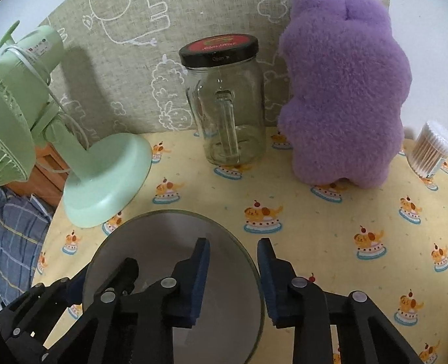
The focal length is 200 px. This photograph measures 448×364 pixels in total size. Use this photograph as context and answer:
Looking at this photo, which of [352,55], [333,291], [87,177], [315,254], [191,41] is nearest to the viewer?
[352,55]

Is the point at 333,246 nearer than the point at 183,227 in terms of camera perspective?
No

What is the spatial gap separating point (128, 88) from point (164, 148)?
0.114m

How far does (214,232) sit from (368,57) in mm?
184

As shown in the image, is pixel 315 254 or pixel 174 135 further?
pixel 174 135

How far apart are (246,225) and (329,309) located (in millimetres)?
133

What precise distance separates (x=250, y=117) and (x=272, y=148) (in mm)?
82

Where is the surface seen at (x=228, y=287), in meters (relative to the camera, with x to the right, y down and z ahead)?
(0.003, 0.069, 0.120)

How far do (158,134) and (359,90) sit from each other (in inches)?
11.15

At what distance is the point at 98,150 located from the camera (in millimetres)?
286

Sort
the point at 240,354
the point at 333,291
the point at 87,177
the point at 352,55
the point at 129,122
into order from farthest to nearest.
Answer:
the point at 129,122, the point at 87,177, the point at 333,291, the point at 352,55, the point at 240,354

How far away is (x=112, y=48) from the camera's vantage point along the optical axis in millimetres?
203

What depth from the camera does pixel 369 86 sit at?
12.0 centimetres

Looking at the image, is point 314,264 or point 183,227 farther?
point 314,264

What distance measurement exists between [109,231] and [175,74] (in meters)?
0.220

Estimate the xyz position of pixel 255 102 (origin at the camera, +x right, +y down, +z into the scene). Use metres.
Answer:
(0.028, -0.073, 0.173)

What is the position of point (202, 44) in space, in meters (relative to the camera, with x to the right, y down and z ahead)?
(-0.021, -0.126, 0.153)

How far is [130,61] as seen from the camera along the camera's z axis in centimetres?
22.3

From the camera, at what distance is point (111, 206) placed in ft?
0.747

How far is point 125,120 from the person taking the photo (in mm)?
309

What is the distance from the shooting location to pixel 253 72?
0.515ft

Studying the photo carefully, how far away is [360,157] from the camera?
153 mm

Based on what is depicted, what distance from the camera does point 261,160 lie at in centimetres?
23.9
